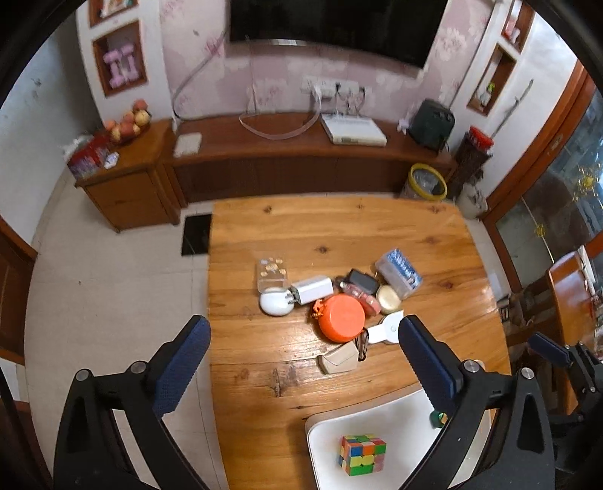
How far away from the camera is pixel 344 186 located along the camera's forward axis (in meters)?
1.315

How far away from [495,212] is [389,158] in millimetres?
1108

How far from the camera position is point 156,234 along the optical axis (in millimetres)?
1102

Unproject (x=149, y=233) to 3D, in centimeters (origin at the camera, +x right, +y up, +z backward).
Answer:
(-86.4, 10.9, -110.3)

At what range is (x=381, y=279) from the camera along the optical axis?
419 millimetres

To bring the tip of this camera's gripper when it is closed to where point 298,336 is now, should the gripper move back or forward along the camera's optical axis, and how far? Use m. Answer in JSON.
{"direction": "forward", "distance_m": 0.222}

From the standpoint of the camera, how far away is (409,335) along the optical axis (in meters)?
0.093

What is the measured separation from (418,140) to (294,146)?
82.0cm

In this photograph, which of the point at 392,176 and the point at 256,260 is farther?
the point at 392,176

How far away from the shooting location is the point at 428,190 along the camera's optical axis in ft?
3.905

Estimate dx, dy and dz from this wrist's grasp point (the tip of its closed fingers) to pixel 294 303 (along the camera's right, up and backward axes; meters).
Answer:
(-0.013, -0.049, -0.247)

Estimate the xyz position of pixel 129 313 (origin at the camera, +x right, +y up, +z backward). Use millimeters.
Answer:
(-853, -303, -881)

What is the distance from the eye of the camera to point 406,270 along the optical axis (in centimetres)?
38.8

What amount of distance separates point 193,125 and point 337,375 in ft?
4.403

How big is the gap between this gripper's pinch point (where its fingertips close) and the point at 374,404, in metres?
0.238

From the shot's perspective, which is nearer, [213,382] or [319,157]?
[213,382]

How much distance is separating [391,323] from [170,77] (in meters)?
1.408

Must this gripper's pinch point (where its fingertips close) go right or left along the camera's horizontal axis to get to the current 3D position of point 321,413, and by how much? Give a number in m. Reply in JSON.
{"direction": "right", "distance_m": 0.029}

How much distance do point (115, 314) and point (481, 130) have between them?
105.83 inches

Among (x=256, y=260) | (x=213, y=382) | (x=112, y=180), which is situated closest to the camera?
(x=213, y=382)

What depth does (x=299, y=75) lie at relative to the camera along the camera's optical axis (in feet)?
3.236

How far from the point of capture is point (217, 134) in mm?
1018

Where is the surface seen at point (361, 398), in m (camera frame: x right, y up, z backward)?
(0.095, -0.237, -0.312)

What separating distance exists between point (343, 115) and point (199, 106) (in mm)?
836

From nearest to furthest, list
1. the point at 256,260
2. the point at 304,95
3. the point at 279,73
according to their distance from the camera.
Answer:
the point at 256,260, the point at 279,73, the point at 304,95

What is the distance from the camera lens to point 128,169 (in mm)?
734

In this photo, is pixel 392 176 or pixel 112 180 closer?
pixel 112 180
